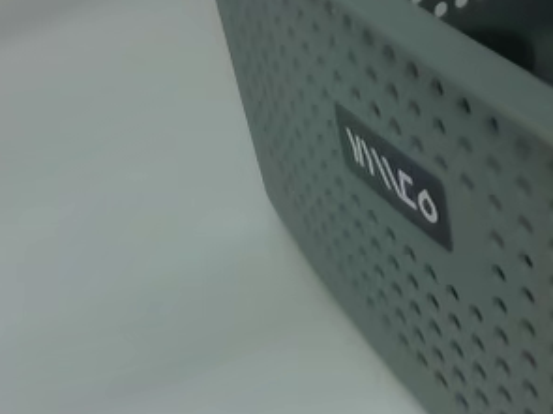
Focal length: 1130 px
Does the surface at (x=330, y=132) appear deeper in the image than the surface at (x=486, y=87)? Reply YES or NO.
YES
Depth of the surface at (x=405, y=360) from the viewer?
roughly 35.1cm
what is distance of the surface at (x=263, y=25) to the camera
roughly 35.8cm
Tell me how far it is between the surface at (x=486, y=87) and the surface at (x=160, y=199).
roughly 28.1cm
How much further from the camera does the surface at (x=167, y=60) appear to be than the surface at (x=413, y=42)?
roughly 34.0cm
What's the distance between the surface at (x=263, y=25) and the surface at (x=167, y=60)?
roughly 23.4cm
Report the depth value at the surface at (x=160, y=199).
roughly 49.2cm
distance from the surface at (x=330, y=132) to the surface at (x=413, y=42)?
roughly 8.6cm
